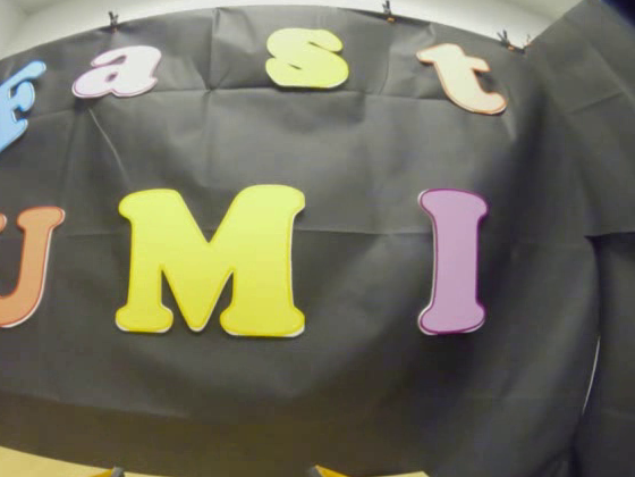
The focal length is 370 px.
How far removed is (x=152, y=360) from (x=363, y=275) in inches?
16.65

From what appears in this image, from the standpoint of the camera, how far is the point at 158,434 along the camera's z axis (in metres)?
0.550

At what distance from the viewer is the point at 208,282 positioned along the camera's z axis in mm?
636

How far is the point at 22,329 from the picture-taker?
0.568 m

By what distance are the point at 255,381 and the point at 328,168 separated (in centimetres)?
47.5

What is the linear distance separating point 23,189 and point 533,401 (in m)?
1.287

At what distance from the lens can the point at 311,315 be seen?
646mm

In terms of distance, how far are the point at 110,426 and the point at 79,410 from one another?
0.246 feet

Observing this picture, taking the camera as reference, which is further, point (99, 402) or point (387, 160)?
point (387, 160)

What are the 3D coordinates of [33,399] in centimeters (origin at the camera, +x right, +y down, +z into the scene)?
(-56.9, 34.0, 52.5)

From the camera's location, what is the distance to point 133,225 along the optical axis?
650mm

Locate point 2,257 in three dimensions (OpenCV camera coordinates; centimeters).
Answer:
(-67.3, -0.6, 61.2)

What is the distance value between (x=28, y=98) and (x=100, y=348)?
2.648 ft

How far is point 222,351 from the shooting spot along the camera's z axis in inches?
23.88

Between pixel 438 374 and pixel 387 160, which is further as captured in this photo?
pixel 387 160

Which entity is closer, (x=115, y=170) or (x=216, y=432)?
(x=216, y=432)

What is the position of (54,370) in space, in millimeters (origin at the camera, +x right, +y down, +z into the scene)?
(-510, 270, 554)

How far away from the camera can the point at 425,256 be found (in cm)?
71.0

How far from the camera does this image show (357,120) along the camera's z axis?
0.786 meters

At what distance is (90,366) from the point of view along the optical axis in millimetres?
570

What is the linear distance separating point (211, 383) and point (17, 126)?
0.884m
